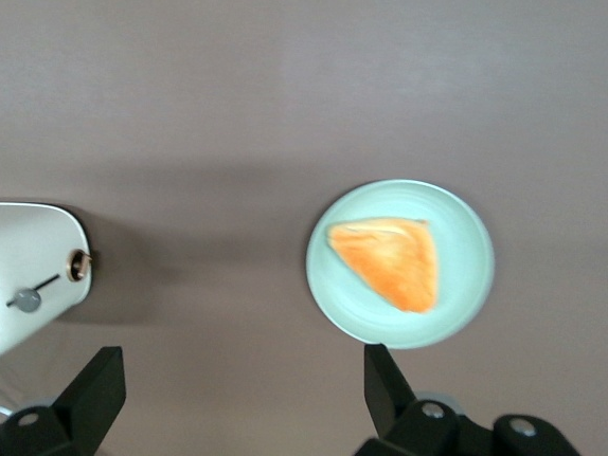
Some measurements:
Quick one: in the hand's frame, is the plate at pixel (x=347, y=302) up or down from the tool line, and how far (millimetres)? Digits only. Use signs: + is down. 106
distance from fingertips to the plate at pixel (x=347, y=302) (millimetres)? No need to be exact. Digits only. 349
